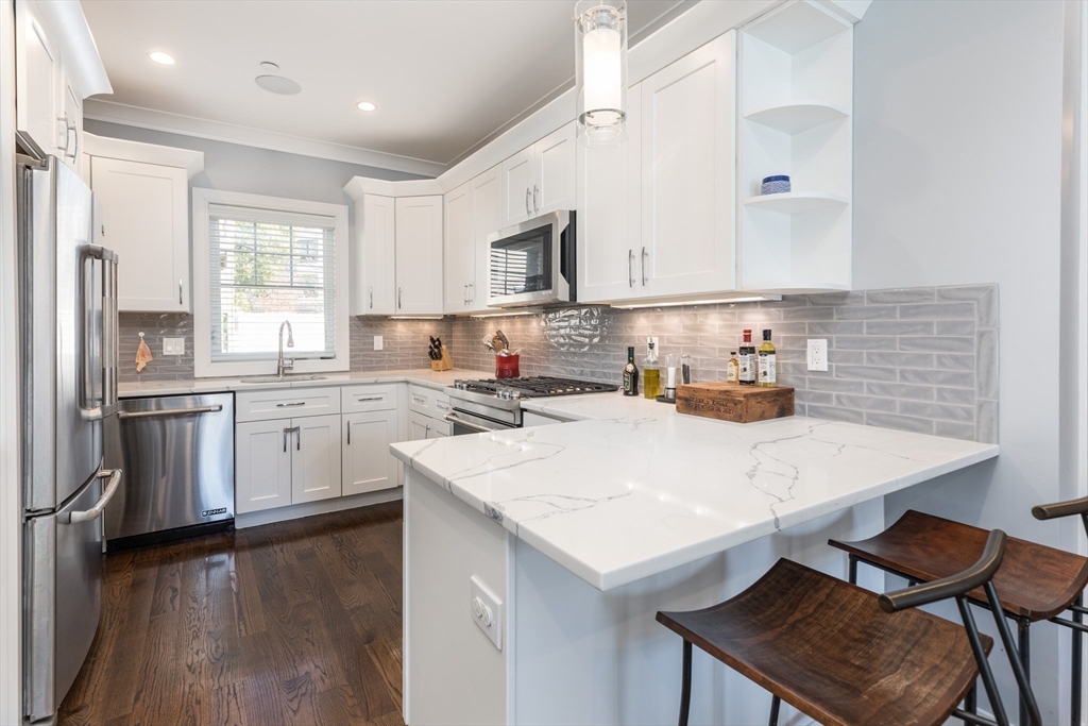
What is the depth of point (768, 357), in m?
2.055
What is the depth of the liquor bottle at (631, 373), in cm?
271.7
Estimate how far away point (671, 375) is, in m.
2.500
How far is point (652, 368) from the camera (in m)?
2.549
